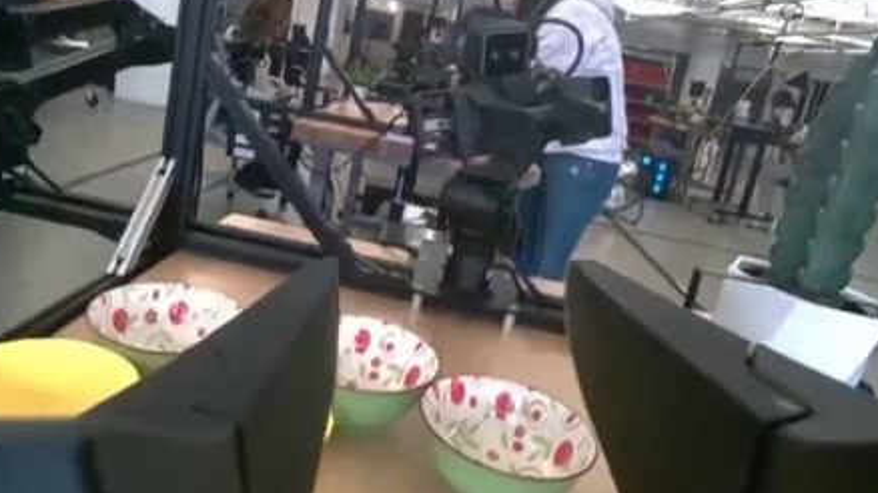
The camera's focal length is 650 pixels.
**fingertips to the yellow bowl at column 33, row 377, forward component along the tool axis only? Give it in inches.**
10.5

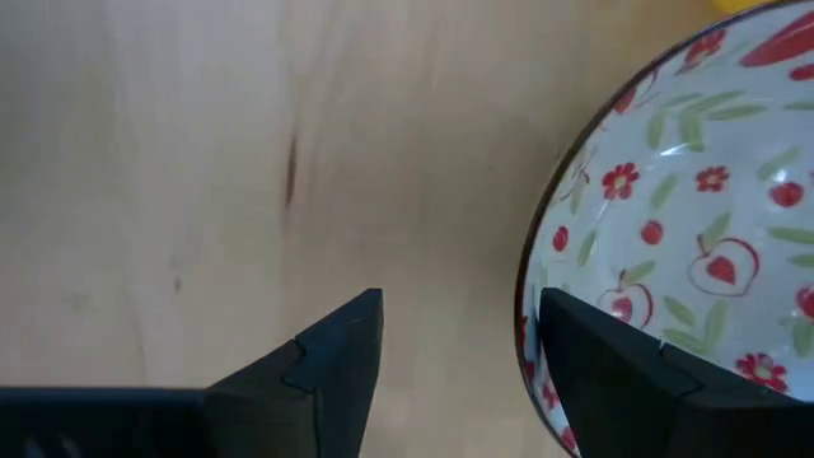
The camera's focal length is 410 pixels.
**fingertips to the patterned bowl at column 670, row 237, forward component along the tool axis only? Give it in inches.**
0.9

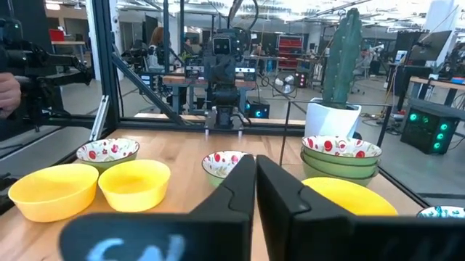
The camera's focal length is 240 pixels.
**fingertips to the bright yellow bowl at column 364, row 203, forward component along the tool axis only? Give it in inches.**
6.6

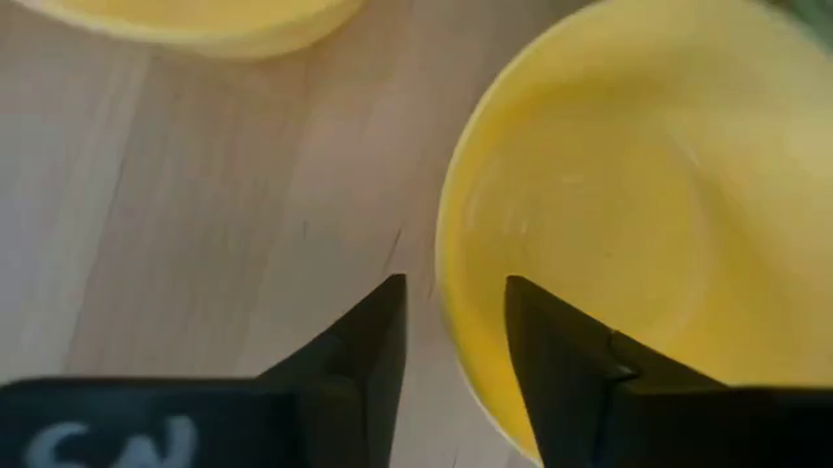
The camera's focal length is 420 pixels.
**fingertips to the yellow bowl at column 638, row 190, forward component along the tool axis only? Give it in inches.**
1.5

